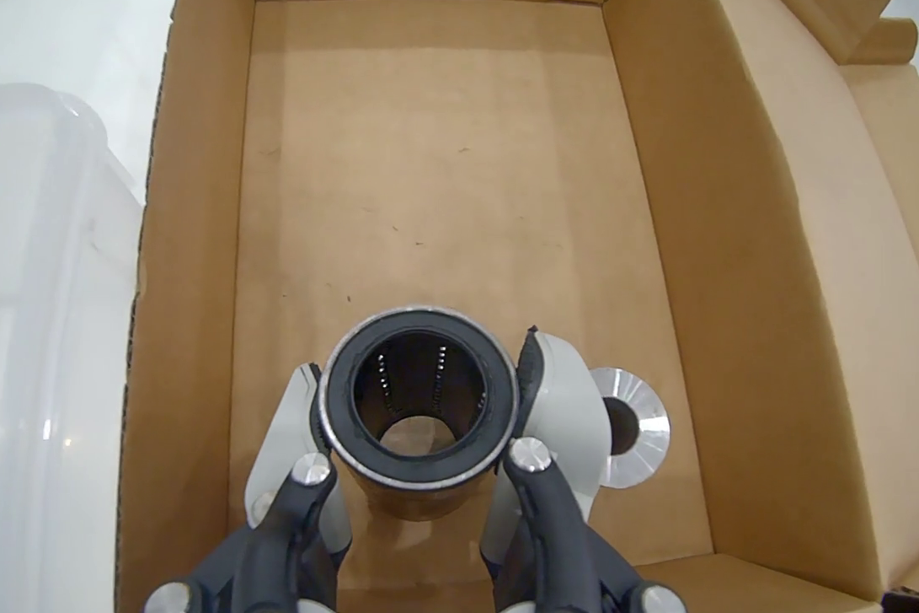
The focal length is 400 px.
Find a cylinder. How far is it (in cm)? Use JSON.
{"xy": [419, 389], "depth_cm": 14.3}
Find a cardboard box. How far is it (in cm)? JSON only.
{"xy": [729, 235], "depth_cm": 15.8}
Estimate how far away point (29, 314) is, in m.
0.08
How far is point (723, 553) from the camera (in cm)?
16.5
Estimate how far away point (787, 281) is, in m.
0.14
